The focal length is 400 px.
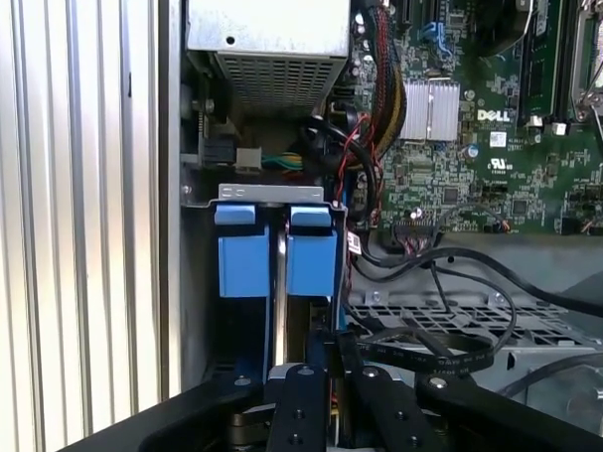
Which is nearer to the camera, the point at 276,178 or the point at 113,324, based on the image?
the point at 276,178

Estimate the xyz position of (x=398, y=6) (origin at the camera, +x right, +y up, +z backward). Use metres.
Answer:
(0.072, 0.163, -0.291)

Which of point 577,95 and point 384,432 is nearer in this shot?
point 384,432

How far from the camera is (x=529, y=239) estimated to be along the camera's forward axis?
0.333m

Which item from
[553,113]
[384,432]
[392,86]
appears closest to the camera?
[384,432]

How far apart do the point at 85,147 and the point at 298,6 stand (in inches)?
9.05

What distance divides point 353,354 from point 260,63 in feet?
0.389

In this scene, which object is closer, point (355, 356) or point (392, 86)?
point (355, 356)

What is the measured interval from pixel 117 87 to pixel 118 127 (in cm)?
3.1

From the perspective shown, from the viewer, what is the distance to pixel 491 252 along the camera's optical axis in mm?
331

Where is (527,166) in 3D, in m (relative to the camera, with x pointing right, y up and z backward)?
(0.181, 0.048, -0.314)

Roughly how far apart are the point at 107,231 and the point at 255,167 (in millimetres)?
165

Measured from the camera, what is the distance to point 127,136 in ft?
1.009

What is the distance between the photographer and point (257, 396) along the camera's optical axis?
10.2cm

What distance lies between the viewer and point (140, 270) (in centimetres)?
31.7

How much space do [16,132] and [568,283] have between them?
46.9 centimetres

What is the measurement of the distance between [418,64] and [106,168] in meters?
0.255

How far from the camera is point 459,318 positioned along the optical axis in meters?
0.295

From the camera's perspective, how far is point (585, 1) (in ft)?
0.989

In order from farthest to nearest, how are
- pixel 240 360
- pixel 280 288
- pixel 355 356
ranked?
pixel 240 360
pixel 280 288
pixel 355 356

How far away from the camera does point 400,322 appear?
0.935ft

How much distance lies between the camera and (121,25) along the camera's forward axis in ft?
0.987

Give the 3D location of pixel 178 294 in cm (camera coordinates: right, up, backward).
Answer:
(-4.9, -2.7, -15.7)
